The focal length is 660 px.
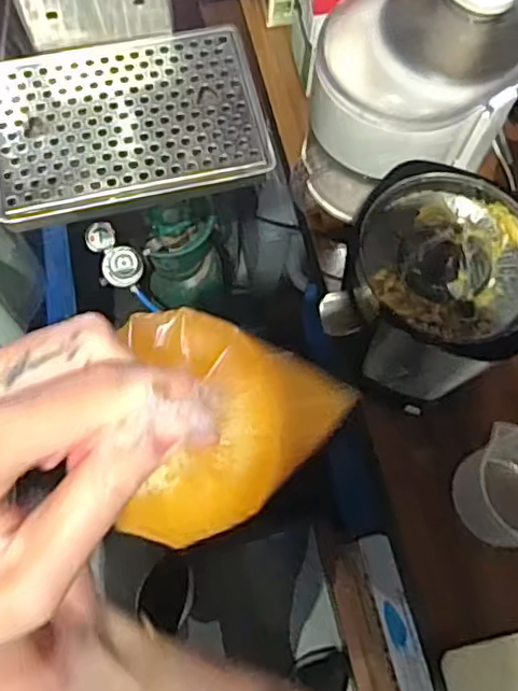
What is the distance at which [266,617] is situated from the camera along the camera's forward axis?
55.86 inches

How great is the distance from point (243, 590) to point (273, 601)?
61mm

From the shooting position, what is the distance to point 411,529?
0.71 meters

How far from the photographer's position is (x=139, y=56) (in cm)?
56.4

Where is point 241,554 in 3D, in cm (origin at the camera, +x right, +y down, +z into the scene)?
(-3.6, 39.5, 141.1)

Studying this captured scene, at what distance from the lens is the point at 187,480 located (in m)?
0.23

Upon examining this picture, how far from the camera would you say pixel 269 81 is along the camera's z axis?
86.1 centimetres

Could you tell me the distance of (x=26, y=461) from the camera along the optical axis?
0.17 metres

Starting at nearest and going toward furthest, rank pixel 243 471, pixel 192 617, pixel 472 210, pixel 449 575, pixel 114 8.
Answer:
1. pixel 243 471
2. pixel 114 8
3. pixel 472 210
4. pixel 449 575
5. pixel 192 617

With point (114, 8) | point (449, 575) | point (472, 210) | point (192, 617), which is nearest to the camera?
point (114, 8)

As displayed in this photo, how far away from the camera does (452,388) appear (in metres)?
0.71

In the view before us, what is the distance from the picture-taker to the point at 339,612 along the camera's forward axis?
1.38 m

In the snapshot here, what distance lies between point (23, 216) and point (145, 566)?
1.01 m

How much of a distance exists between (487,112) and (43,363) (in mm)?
550

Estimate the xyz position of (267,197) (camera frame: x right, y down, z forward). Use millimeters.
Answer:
(16, -282, 1224)

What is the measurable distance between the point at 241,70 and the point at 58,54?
0.555 ft

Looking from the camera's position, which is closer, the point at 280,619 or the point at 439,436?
the point at 439,436

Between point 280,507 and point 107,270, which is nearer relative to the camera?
point 107,270

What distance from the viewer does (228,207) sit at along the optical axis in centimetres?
133.4

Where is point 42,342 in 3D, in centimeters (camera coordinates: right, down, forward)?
(-6.0, -0.2, 18.7)

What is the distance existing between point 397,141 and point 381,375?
251 millimetres

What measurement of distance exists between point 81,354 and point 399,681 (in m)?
1.08

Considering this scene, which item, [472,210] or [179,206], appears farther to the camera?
[179,206]
